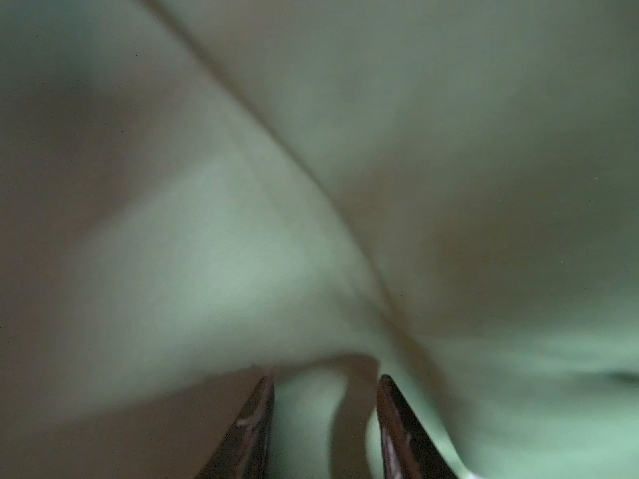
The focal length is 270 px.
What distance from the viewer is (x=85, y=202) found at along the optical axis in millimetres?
101

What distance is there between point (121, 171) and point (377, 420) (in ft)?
0.43

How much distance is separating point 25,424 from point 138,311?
0.128 ft

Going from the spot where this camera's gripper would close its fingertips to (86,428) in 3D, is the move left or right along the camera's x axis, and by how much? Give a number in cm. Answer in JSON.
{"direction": "left", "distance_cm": 7.5}

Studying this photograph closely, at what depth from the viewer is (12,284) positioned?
8.9 centimetres

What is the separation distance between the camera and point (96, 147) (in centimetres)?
10.6

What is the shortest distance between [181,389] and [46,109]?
11.0 cm

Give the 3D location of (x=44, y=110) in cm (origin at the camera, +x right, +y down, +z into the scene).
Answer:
(-10.3, -4.6, 10.3)

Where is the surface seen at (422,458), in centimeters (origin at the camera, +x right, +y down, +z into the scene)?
(2.4, 4.7, 6.2)

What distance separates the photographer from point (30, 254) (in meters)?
0.09

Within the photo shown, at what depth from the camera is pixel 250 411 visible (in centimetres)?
7.8

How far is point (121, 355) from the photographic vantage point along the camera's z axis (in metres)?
0.09

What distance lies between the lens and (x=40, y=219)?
96 mm

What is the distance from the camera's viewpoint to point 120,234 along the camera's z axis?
0.333 feet

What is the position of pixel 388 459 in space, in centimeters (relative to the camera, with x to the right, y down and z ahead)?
(2.1, 6.4, 8.3)

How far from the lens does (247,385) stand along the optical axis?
0.10m

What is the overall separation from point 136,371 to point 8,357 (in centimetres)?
3.5

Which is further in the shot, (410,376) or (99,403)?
(410,376)

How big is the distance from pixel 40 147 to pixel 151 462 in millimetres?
110

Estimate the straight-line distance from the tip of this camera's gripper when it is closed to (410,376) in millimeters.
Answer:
37

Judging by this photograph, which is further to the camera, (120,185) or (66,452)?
(120,185)

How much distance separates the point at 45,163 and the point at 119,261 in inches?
1.69

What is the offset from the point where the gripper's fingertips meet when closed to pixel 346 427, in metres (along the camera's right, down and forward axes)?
(0.007, 0.014, 0.002)

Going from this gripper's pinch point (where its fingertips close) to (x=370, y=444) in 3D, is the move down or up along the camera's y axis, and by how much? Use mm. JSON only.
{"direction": "down", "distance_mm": 20}
